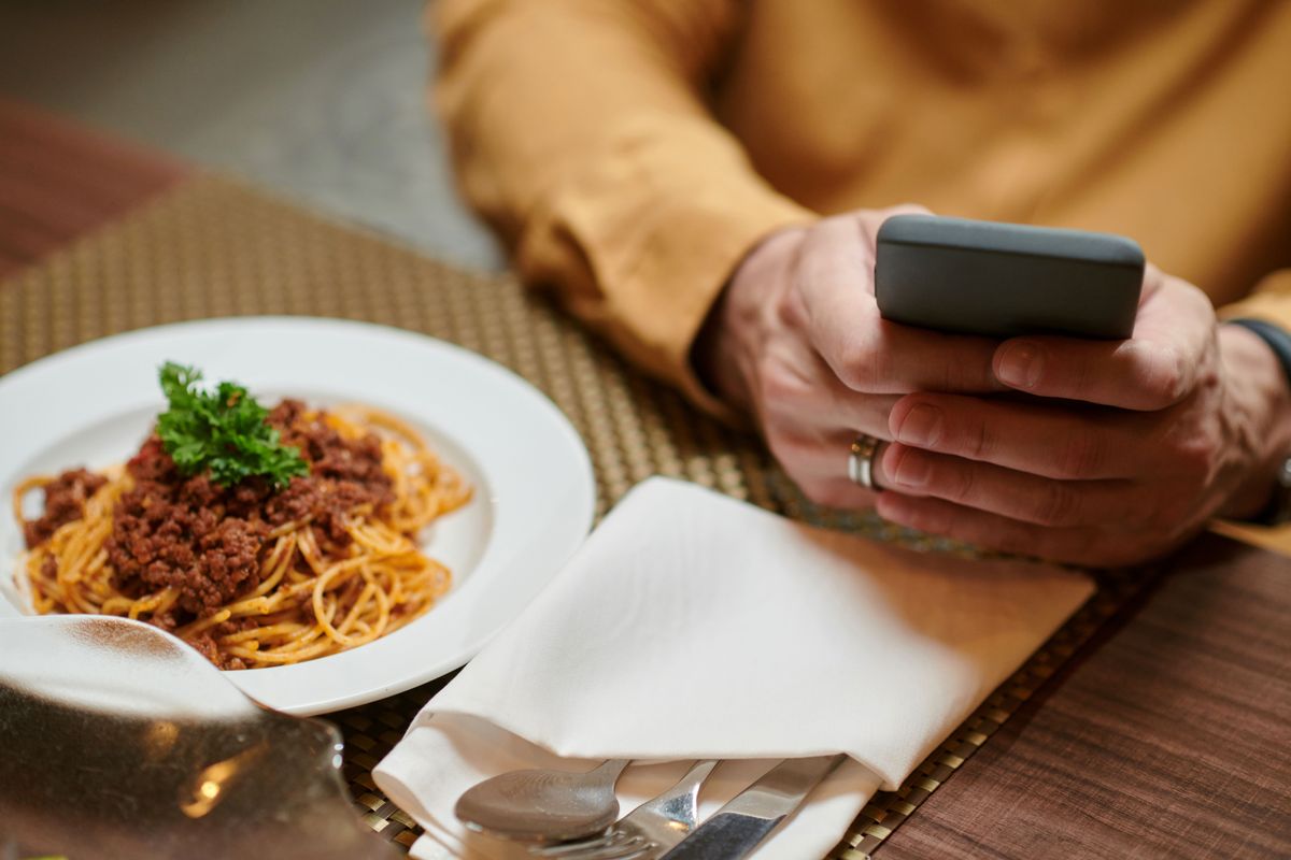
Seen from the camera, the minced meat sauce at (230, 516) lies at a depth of 59 cm.
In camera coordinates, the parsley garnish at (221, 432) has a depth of 58 cm.
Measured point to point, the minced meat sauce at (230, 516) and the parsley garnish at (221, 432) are 3 cm apart.
